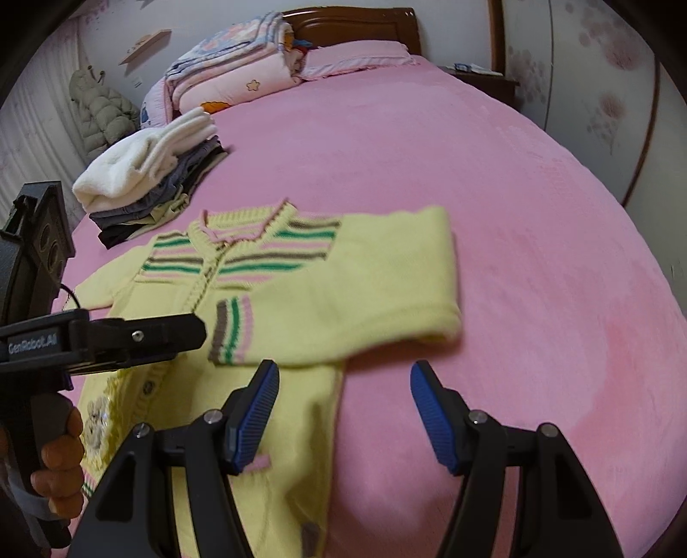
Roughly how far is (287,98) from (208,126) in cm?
53.0

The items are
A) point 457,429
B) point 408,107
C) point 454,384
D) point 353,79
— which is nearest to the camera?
point 457,429

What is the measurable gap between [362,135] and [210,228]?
30.1 centimetres

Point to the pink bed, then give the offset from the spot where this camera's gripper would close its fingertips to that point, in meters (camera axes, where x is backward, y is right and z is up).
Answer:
[494, 193], offset (-0.119, 0.170, 0.153)

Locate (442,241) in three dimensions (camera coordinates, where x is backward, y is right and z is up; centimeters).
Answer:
(-18.7, 7.4, 4.1)

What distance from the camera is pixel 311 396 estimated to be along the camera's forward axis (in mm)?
156

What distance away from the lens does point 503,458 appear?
0.175 ft

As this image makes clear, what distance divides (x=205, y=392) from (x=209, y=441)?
5.18 inches

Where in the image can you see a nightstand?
(481, 77)

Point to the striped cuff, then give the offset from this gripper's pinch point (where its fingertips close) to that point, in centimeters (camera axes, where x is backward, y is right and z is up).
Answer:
(229, 329), offset (-7.2, -9.7, 0.9)

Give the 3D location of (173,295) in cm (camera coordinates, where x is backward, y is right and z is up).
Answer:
(-24.1, -18.6, 0.1)

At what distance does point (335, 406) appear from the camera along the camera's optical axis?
0.153m

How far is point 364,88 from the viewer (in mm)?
674

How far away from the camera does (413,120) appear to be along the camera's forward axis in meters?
0.421

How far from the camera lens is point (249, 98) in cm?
92.5

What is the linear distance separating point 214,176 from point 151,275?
0.266 m

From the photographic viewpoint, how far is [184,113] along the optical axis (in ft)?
3.023

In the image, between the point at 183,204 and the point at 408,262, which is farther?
the point at 183,204

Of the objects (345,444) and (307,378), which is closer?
(345,444)

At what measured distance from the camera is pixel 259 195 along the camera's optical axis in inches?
13.16

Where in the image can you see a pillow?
[357, 60]
